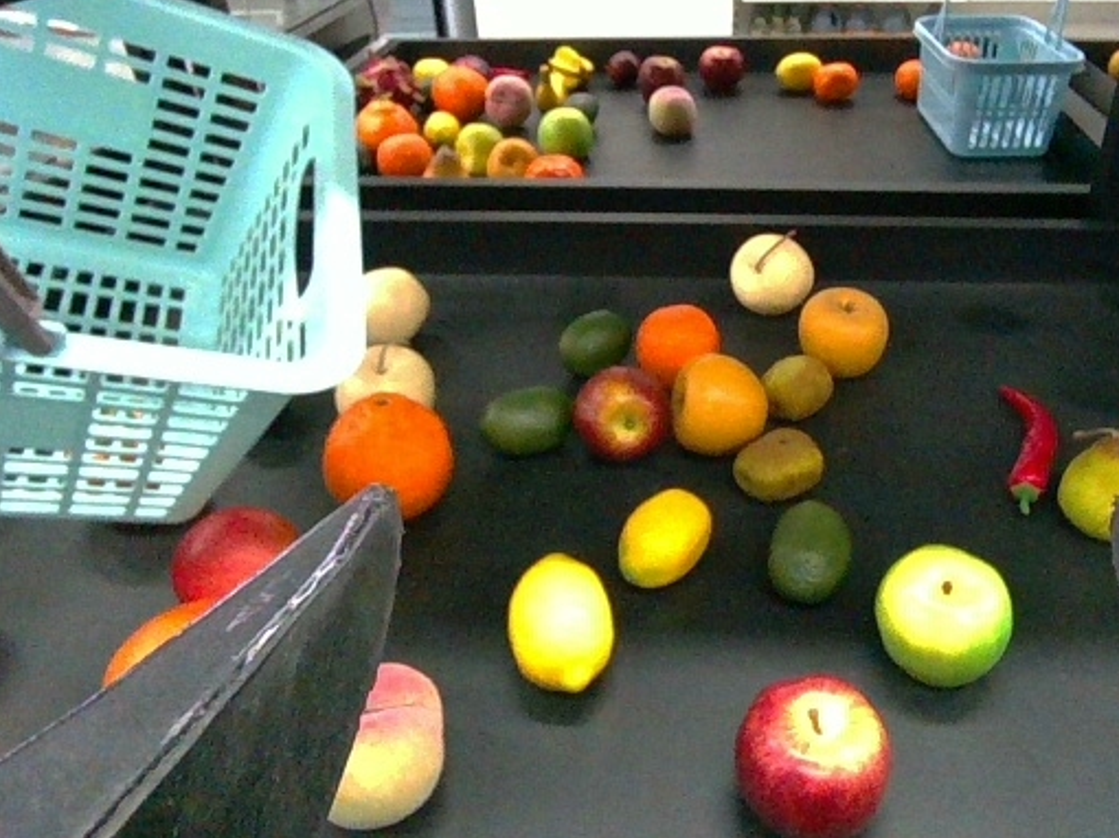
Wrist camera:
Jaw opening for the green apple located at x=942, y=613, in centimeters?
Around 8.3 centimeters across.
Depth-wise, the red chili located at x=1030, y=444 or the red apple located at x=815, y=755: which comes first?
Pretty sure it's the red apple.
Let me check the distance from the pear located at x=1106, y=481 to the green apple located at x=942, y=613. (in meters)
Approximately 0.203 meters.
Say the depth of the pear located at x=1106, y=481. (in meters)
Somewhere near 0.651 meters.
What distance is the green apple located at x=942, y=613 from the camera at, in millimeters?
It's roughly 539 millimeters from the lens.
